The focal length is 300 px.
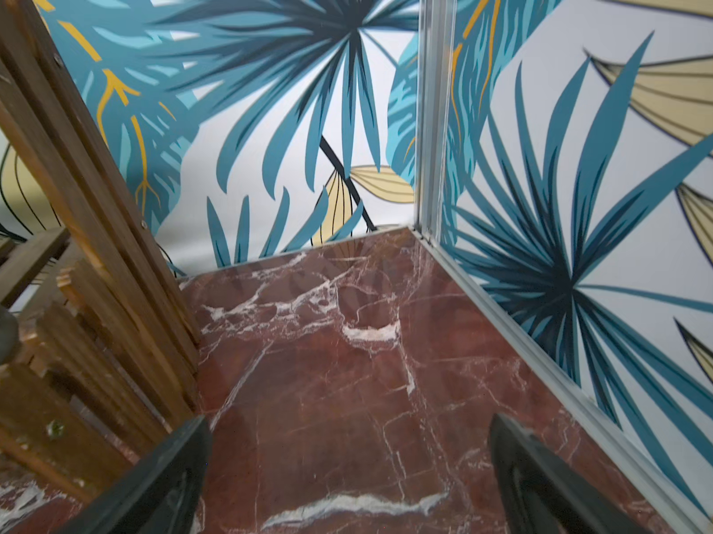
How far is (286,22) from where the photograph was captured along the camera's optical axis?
366 mm

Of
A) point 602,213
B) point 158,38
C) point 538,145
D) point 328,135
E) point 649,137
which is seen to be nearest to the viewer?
point 649,137

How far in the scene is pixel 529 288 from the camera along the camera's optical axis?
36.7cm

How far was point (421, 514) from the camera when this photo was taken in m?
0.21

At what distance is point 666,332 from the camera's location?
235 mm

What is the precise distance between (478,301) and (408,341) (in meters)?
0.11

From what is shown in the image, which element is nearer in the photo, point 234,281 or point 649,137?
point 649,137

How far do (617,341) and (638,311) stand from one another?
0.04 m

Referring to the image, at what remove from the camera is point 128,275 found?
0.22 meters

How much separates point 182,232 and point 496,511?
481 mm

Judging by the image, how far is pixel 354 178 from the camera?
491 mm

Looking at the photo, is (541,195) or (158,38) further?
(158,38)

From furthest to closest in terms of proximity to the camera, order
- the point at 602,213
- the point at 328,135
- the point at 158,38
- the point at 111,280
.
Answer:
the point at 328,135, the point at 158,38, the point at 602,213, the point at 111,280

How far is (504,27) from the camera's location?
0.31 meters

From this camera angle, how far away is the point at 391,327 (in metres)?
0.35

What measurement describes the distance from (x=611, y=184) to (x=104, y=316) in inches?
14.82

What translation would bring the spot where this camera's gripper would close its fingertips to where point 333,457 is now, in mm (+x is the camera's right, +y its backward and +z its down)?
(-17, -148, 94)

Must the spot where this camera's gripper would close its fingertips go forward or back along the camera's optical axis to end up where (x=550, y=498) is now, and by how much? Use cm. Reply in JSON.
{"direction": "back", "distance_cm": 2.4}

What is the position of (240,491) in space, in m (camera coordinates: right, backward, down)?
(-0.088, -0.228, 0.159)

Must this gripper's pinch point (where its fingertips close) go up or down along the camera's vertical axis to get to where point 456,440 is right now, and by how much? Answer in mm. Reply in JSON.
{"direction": "down", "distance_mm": 82}

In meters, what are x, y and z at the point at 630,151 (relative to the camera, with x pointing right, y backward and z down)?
(0.205, -0.229, -0.081)

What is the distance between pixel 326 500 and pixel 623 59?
0.37 metres

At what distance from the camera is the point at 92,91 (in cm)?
34.4

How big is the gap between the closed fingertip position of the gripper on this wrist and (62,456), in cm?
12.9

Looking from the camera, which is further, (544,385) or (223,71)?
(223,71)

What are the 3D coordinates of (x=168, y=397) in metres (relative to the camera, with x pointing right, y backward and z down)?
(-0.147, -0.232, 0.095)

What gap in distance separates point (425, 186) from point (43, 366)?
484 mm
